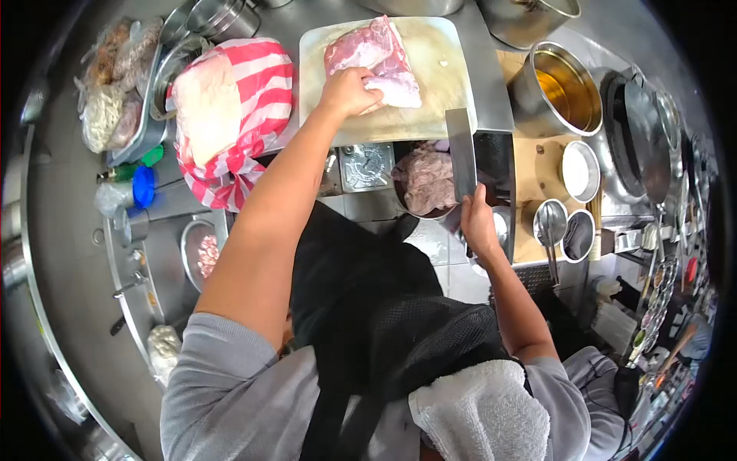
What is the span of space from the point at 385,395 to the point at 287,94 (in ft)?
1.98

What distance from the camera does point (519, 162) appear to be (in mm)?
529

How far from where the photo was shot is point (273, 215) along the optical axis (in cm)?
26.3

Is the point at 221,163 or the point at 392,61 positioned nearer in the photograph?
the point at 392,61

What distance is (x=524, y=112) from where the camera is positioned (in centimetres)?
42.1

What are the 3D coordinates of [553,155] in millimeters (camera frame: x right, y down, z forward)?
(554, -228, 499)

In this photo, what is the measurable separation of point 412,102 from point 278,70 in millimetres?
335

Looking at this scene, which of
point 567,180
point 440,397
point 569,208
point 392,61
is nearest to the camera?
point 440,397

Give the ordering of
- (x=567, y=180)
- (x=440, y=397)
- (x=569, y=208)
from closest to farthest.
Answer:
(x=440, y=397), (x=567, y=180), (x=569, y=208)

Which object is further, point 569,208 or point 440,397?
point 569,208

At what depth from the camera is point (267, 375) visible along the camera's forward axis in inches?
6.76

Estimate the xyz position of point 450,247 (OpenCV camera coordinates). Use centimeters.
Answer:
(53.2, 8.7, 139.8)

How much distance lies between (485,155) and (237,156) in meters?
0.95

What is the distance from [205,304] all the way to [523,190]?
72.0 centimetres

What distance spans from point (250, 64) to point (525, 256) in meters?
0.85

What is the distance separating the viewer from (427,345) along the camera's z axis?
0.20 meters

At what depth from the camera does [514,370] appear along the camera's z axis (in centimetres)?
15.4

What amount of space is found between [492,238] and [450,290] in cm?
113.1

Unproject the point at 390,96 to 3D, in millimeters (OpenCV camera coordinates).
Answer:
(49, -255, 386)

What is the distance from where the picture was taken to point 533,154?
20.33 inches

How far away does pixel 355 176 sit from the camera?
1012 millimetres

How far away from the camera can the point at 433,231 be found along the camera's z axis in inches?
54.30
